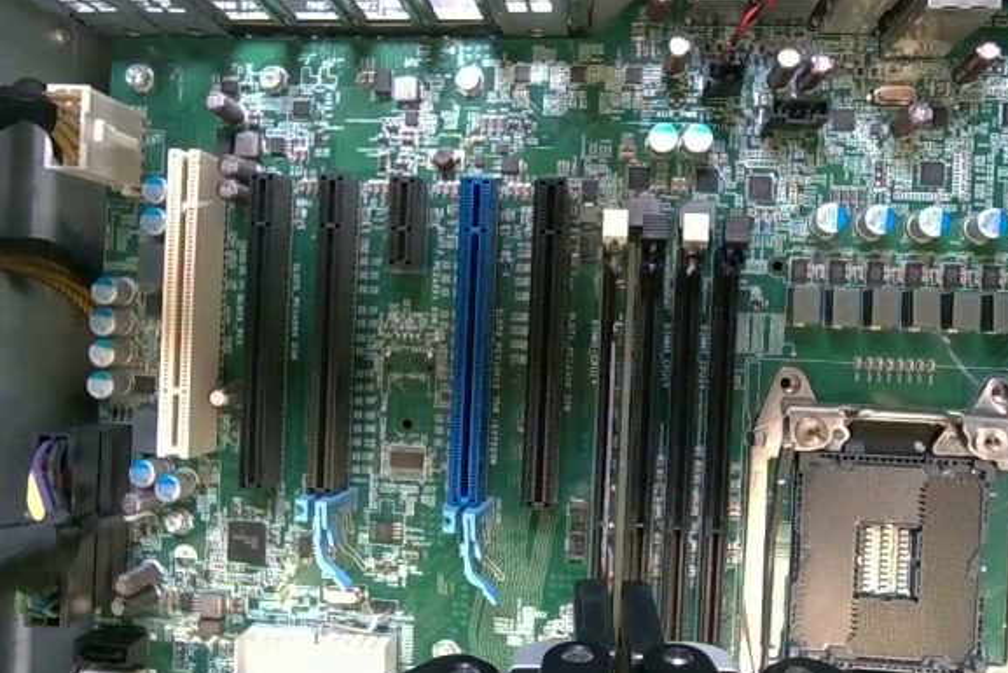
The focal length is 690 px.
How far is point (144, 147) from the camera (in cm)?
20.4
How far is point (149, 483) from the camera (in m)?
0.197
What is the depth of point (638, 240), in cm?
19.1
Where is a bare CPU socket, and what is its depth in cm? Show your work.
Pixel: (890, 561)
Edge pixels: (882, 668), (894, 459)
Span in the image = √((894 - 882)² + (668 - 459)²) = 209 px
Real span ≈ 5.8 cm
Depth = focal length × real span / span in the image = 690 × 5.8 / 209 = 19.1 cm
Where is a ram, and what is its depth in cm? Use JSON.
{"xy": [610, 439], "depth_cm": 19.3}
